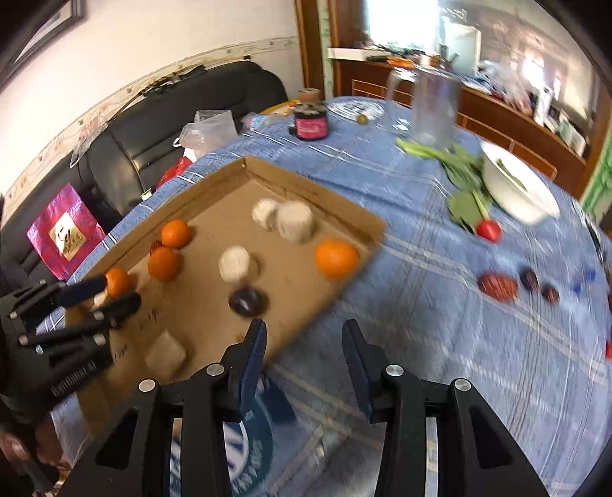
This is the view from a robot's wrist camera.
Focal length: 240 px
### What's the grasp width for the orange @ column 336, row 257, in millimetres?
34

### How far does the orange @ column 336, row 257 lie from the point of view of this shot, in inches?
6.9

